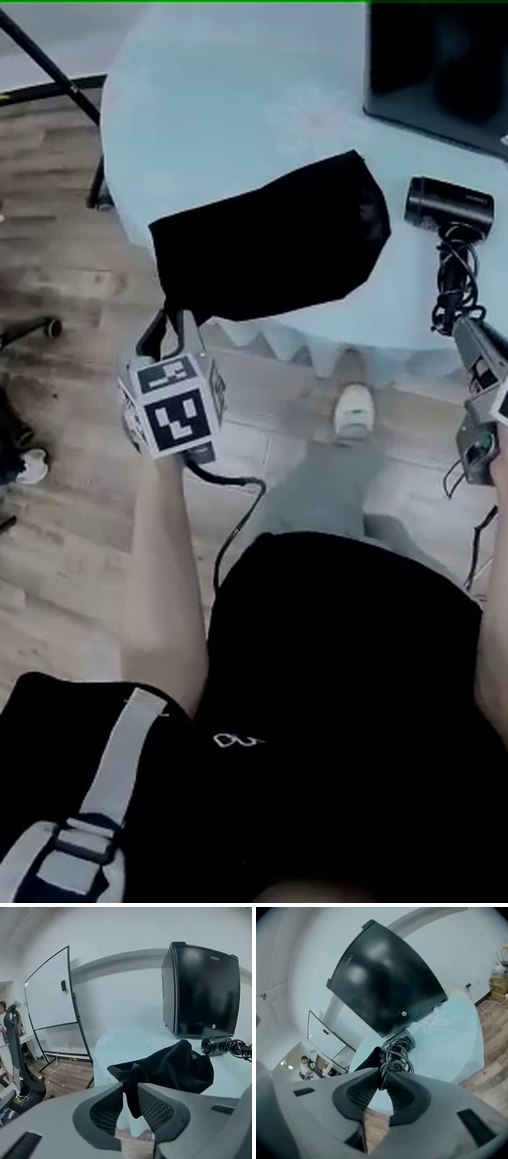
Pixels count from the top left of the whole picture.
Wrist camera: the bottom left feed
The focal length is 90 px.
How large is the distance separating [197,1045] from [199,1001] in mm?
203

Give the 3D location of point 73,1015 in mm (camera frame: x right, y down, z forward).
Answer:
(-576, -202, 882)

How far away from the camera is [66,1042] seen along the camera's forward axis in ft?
4.861

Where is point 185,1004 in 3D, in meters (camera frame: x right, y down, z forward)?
(0.271, -0.136, 0.340)

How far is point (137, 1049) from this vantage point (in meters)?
0.386

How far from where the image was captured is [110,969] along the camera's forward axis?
2.990 feet

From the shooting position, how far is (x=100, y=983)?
39.17 inches

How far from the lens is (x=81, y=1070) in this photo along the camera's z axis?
134.2cm

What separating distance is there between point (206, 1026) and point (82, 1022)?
1.402 m

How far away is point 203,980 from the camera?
27.5cm

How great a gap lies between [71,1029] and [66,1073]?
2.574 feet

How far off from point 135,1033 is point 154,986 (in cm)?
65.6

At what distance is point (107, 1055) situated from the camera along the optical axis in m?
0.373

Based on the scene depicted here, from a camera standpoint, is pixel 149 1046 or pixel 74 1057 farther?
pixel 74 1057

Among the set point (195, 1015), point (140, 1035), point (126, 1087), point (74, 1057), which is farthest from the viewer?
point (74, 1057)

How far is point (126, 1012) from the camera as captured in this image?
105.6cm

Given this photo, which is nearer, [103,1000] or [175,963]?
[175,963]
